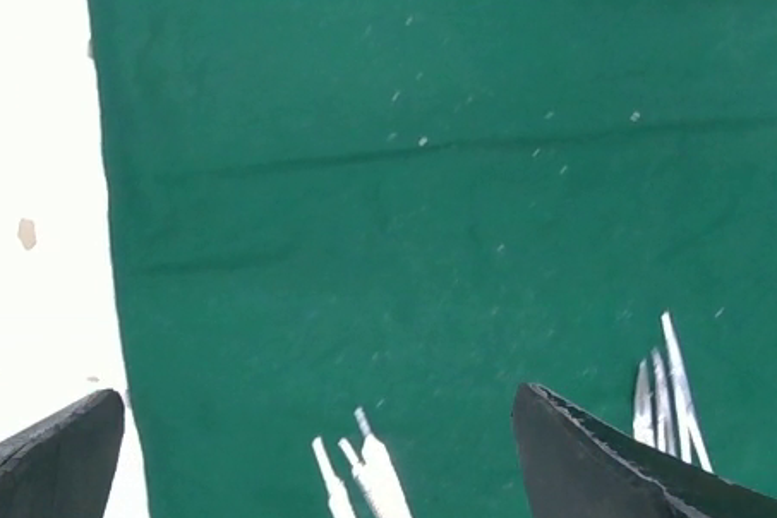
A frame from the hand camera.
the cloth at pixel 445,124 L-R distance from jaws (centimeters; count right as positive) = 6.1
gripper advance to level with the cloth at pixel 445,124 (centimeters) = 24.7
